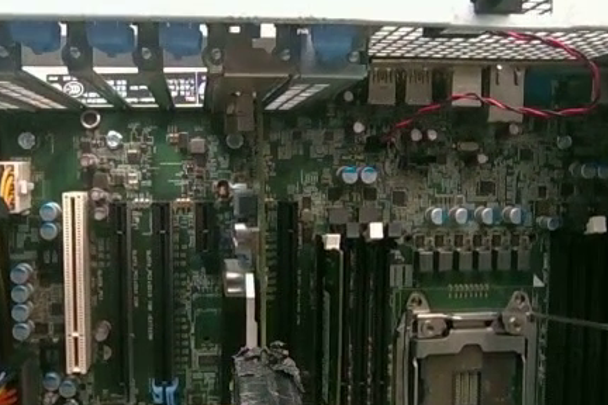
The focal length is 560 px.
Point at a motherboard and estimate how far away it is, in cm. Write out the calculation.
Location: (352, 232)
Edge pixels: (10, 259), (549, 265)
Span in the image = √((549 - 10)² + (265 - 259)²) = 539 px
True span ≈ 27.4 cm
Depth = focal length × true span / span in the image = 560 × 27.4 / 539 = 28.5 cm
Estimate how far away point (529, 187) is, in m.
0.285
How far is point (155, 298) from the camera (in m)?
0.274
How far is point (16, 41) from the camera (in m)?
0.157
